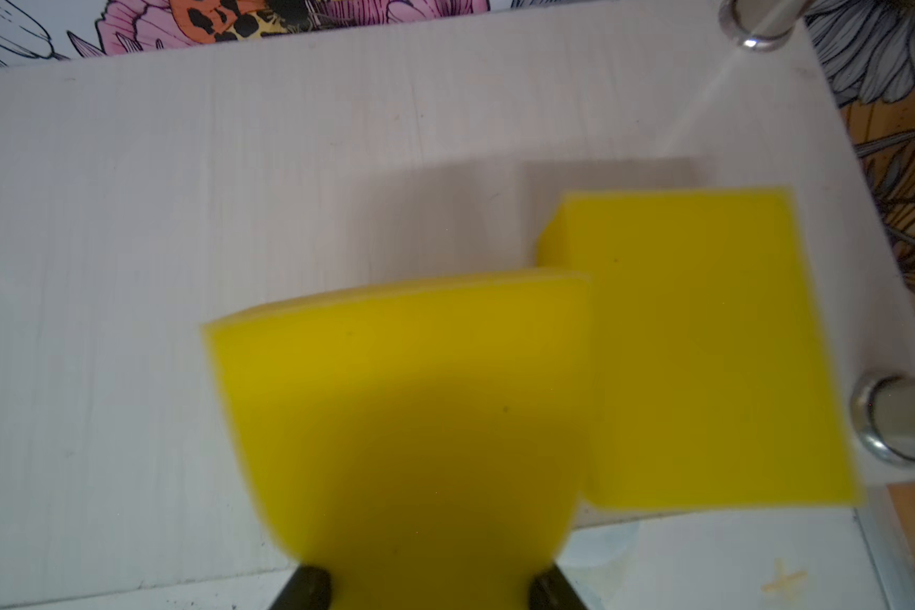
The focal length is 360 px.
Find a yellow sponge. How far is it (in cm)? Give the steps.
Location: (719, 428)
Endpoints: (599, 372), (819, 326)
Size in the image = √((819 - 599)² + (372 - 326)²) = 225 px
Actual size ≈ 6.8 cm
Distance from the camera = focal length × actual size / size in the image = 360 × 6.8 / 225 = 10.9 cm
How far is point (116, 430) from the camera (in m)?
0.131
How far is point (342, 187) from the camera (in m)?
0.150
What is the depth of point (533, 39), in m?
0.163
